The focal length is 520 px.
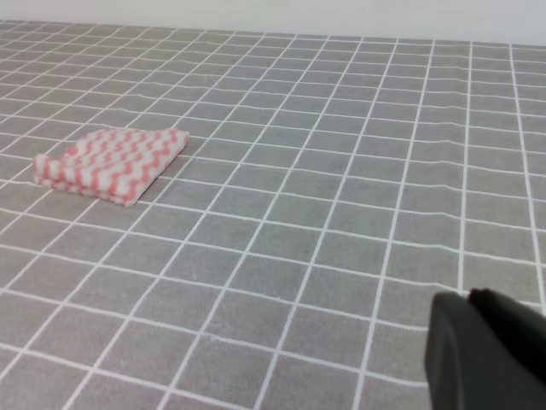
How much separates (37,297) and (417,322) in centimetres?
20.1

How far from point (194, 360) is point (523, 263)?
189 millimetres

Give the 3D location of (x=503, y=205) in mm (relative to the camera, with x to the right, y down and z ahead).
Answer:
(155, -10, 337)

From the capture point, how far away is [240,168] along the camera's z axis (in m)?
0.387

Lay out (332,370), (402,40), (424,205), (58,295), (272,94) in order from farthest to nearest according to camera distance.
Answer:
(402,40) → (272,94) → (424,205) → (58,295) → (332,370)

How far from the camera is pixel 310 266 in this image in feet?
0.970

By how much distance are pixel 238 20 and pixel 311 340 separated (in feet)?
1.637

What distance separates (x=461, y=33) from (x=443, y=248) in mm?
375

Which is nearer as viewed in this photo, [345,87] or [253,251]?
[253,251]

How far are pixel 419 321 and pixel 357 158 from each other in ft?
0.539

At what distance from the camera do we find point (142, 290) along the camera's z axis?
285 mm

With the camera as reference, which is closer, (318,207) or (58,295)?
(58,295)

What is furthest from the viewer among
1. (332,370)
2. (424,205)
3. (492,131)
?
(492,131)

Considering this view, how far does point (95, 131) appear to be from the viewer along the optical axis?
43.0cm

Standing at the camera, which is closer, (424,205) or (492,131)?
(424,205)

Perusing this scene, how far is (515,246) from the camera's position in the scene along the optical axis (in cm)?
30.5

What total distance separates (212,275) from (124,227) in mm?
77

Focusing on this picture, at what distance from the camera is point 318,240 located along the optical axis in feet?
1.031

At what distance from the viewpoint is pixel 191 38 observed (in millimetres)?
645

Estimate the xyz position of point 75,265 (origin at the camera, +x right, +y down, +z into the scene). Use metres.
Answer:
(-0.110, 0.026, 0.304)

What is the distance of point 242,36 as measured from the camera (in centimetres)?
64.3

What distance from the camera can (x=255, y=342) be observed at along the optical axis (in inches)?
9.93

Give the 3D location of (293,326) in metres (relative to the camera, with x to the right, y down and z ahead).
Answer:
(0.015, 0.053, 0.259)
